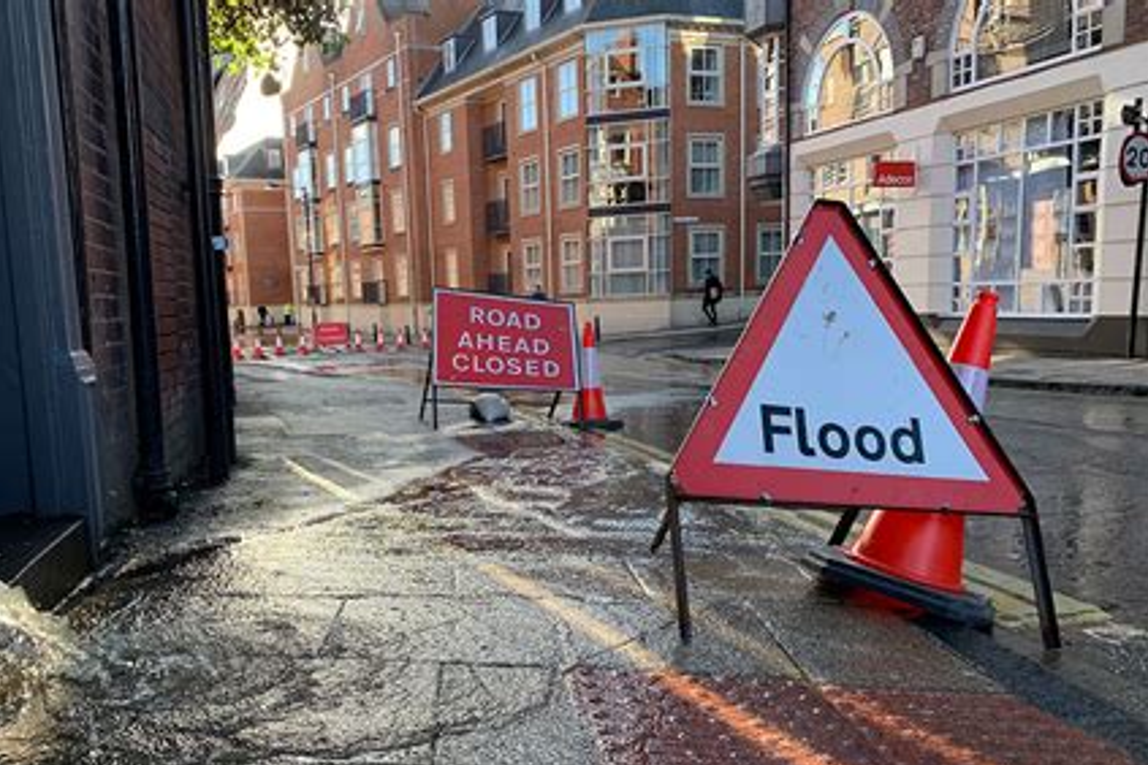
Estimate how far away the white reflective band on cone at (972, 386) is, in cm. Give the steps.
Edge pixels: (954, 363), (982, 411)
Actual size ~ 23.4 cm
Size in the image = sqrt((982 - 954)**2 + (411 - 363)**2) = 56 px
Focal length ~ 1010 px
Depth = focal length * actual size / size in the image = 1010 * 23.4 / 56 = 422.0 cm
